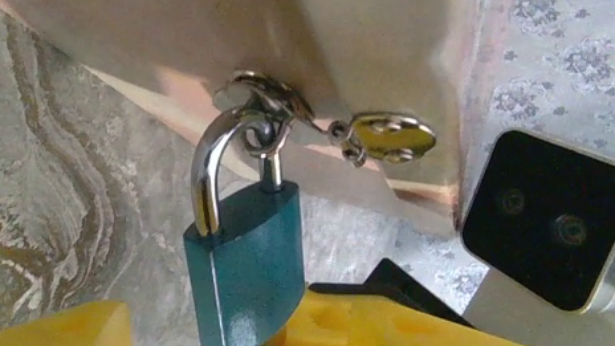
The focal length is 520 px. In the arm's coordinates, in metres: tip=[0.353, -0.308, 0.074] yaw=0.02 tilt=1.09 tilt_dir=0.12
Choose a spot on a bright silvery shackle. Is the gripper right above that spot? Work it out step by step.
Bright silvery shackle: at (210, 162)
Going straight down, the gripper lands at: (200, 314)
Offset right in the picture: about 0.004 m
Offset up in the picture: about 0.030 m
Picture right, in the arm's axes = (cos(yaw), sin(yaw)) = (cos(0.02), sin(0.02)) = (1.000, 0.020)
Picture up, in the arm's axes = (-sin(yaw), cos(yaw)) = (-0.020, 1.000)
Move = offset right * picture right + offset up * picture up = 0.004 * (1.000, 0.020) + 0.030 * (-0.020, 1.000) = (0.003, 0.030) m
Goal = tip + move = (0.353, -0.308) + (0.003, 0.030) = (0.356, -0.278) m
Distance to move = sqrt(0.003^2 + 0.030^2) = 0.030 m
Lined up (within 0.02 m)? 0.030 >= 0.02, so no
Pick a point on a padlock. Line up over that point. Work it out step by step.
Padlock: at (245, 265)
Going straight down, the gripper lands at: (200, 314)
Offset right in the picture: about 0.006 m
Offset up in the picture: about 0.009 m
Picture right, in the arm's axes = (cos(yaw), sin(yaw)) = (cos(0.02), sin(0.02)) = (1.000, 0.020)
Picture up, in the arm's axes = (-sin(yaw), cos(yaw)) = (-0.020, 1.000)
Move = offset right * picture right + offset up * picture up = 0.006 * (1.000, 0.020) + 0.009 * (-0.020, 1.000) = (0.006, 0.009) m
Goal = tip + move = (0.353, -0.308) + (0.006, 0.009) = (0.359, -0.299) m
Distance to move = sqrt(0.006^2 + 0.009^2) = 0.011 m
Lined up before the move (within 0.02 m)? 0.011 < 0.02, so yes
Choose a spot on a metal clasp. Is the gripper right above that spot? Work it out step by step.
Metal clasp: at (259, 96)
Going straight down, the gripper lands at: (200, 314)
Offset right in the picture: about 0.017 m
Offset up in the picture: about 0.039 m
Picture right, in the arm's axes = (cos(yaw), sin(yaw)) = (cos(0.02), sin(0.02)) = (1.000, 0.020)
Picture up, in the arm's axes = (-sin(yaw), cos(yaw)) = (-0.020, 1.000)
Move = offset right * picture right + offset up * picture up = 0.017 * (1.000, 0.020) + 0.039 * (-0.020, 1.000) = (0.016, 0.039) m
Goal = tip + move = (0.353, -0.308) + (0.016, 0.039) = (0.369, -0.269) m
Distance to move = sqrt(0.016^2 + 0.039^2) = 0.042 m
Lined up (within 0.02 m)? 0.042 >= 0.02, so no
